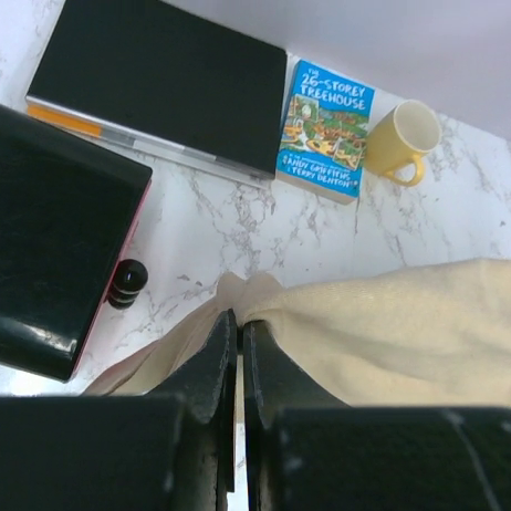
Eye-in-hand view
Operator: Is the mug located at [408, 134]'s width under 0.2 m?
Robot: yes
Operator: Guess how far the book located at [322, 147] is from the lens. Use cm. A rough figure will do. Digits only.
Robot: 63
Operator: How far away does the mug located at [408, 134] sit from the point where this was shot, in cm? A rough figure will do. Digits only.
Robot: 63
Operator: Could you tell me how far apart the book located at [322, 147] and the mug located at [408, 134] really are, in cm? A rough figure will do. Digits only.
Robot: 13
